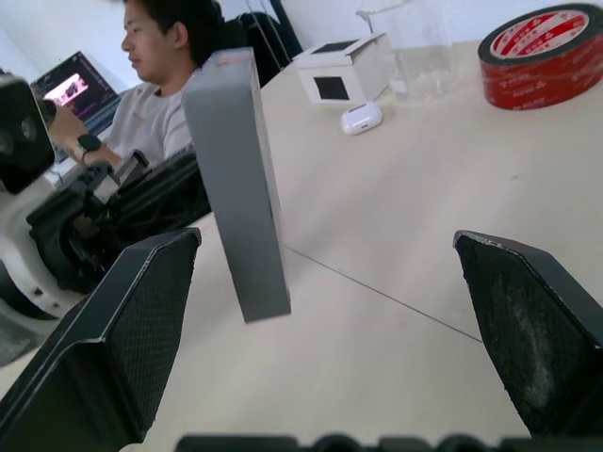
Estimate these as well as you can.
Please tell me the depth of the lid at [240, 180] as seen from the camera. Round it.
0.09 m

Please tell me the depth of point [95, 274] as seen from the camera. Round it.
0.15 m

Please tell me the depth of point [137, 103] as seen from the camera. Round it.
1.14 m

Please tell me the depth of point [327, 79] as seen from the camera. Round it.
0.55 m

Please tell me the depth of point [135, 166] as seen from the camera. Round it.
0.19 m

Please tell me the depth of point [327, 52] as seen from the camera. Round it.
0.53 m

